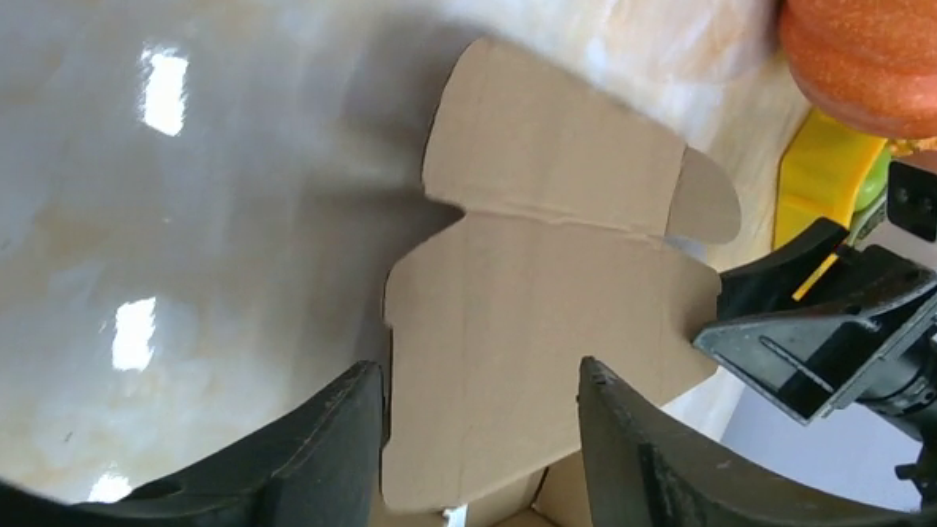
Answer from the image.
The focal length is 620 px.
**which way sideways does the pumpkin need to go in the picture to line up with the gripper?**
left

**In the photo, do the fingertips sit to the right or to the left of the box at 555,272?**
left

